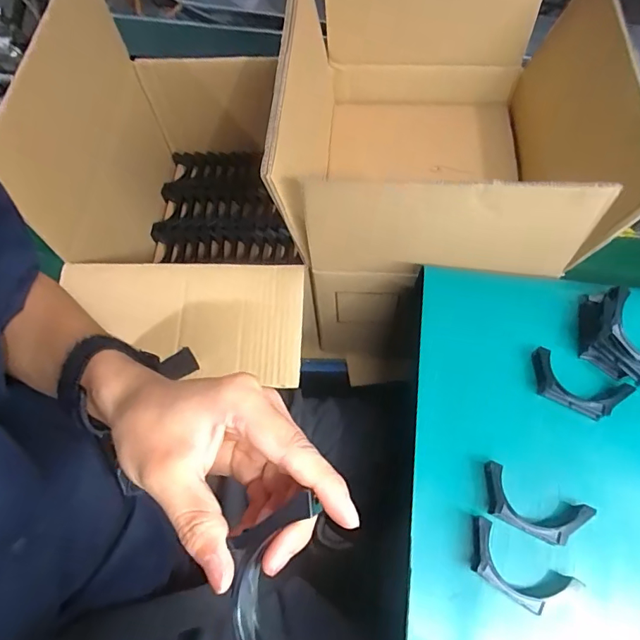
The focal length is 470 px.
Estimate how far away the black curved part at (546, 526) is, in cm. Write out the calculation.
Endpoints: (483, 464), (594, 516)
True size ≈ 10.5 cm
Apparent size = √((594 − 483)² + (516 − 464)²) = 123 px
Depth = focal length × true size ÷ apparent size = 470 × 10.5 ÷ 123 = 40.1 cm
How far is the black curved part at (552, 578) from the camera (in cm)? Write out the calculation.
Endpoints: (474, 515), (578, 588)
True size ≈ 10.4 cm
Apparent size = √((578 − 474)² + (588 − 515)²) = 127 px
Depth = focal length × true size ÷ apparent size = 470 × 10.4 ÷ 127 = 38.5 cm
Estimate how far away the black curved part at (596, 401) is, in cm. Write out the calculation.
Endpoints: (532, 353), (631, 394)
True size ≈ 10.3 cm
Apparent size = √((631 − 532)² + (394 − 353)²) = 107 px
Depth = focal length × true size ÷ apparent size = 470 × 10.3 ÷ 107 = 45.2 cm
